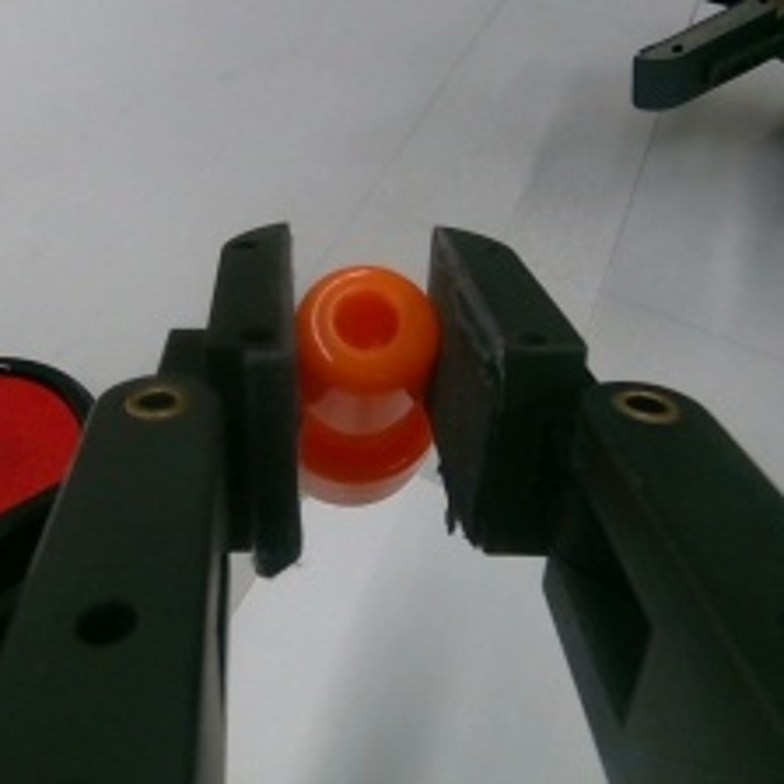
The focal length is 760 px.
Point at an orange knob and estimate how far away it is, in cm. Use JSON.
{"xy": [365, 316], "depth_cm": 10.6}
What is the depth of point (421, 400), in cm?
10.8
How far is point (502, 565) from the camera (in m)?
0.201
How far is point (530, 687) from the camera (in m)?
0.182
